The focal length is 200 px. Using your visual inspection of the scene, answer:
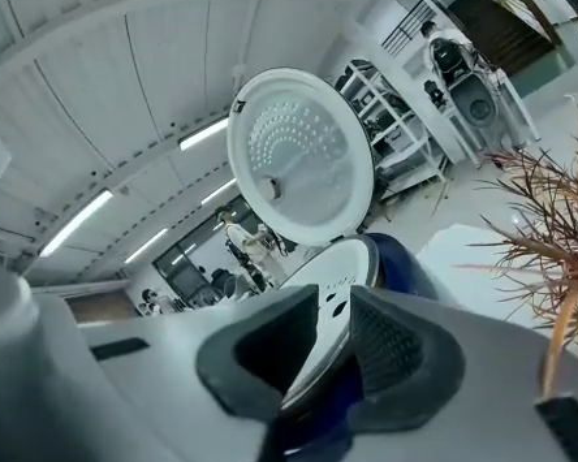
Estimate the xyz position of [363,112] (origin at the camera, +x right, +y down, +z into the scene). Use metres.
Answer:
(0.938, -1.541, 2.122)

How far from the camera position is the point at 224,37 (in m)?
1.392

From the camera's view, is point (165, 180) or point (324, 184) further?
point (165, 180)

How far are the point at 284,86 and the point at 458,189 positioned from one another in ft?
7.076

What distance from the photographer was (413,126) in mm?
1887

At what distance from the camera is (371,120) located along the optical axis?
2.175 metres

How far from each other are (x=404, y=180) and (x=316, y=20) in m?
2.566

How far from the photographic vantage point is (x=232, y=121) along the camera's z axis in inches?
11.13

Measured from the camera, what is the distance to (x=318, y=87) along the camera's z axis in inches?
6.73

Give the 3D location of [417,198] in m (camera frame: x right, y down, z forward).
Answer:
(1.585, -0.363, 2.080)

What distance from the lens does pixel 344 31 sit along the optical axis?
1.718 metres

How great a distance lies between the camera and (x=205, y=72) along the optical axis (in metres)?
1.710

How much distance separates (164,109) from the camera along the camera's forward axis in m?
1.858

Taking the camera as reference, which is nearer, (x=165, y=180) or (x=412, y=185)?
(x=412, y=185)

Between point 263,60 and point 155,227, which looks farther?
point 155,227

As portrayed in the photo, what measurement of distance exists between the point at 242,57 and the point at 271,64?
599 mm

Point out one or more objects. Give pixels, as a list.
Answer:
- tray [332, 302]

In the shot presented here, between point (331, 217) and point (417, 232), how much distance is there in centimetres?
183.7
